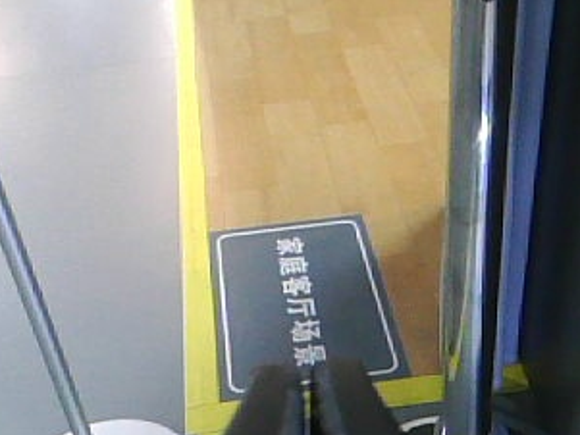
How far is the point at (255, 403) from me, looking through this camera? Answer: ~4.3in
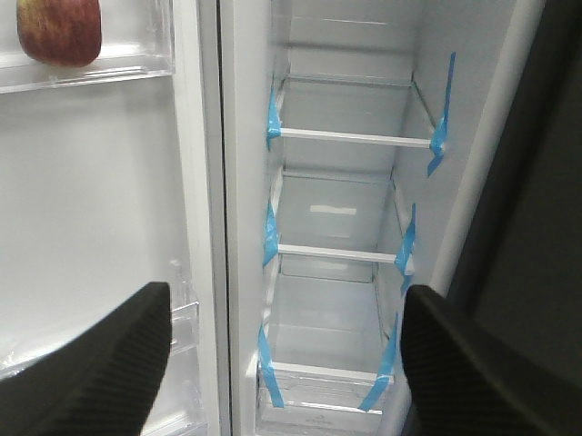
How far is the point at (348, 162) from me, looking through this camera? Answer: ~42.9in
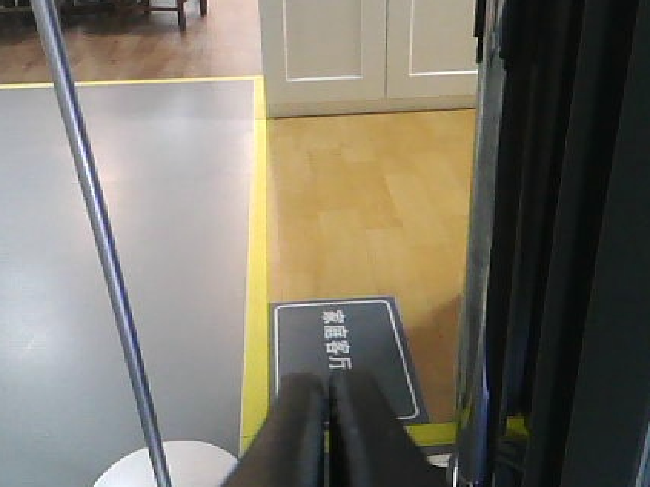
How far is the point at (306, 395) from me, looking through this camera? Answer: ~4.3in
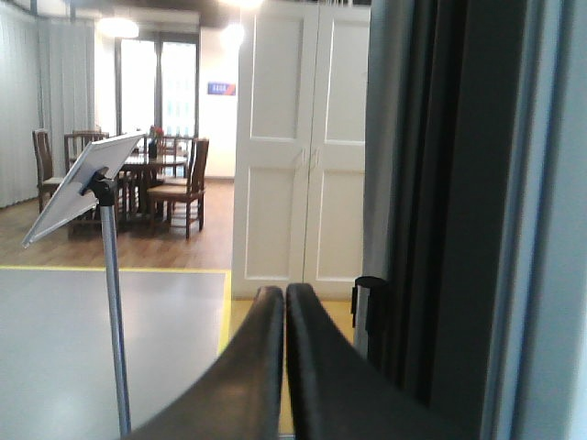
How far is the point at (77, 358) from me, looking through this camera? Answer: ~86.4in
